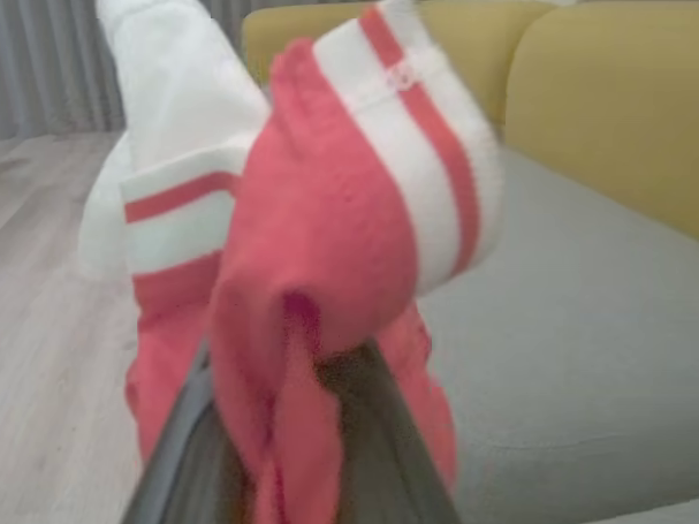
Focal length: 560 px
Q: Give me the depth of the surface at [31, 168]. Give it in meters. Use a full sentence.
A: By my estimate, the surface at [31, 168] is 2.57 meters from the camera.
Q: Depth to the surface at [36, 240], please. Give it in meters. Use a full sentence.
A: Seen from the camera, the surface at [36, 240] lies at a depth of 1.80 meters.
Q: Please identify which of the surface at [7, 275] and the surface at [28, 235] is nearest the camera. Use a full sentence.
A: In this photo, of the surface at [7, 275] and the surface at [28, 235], the one closer to the camera is the surface at [7, 275].
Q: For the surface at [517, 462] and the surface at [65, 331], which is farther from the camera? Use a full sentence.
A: Between the surface at [517, 462] and the surface at [65, 331], the greater distance from the camera belongs to the surface at [65, 331].
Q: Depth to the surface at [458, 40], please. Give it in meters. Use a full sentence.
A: The depth at the surface at [458, 40] is 1.75 meters.
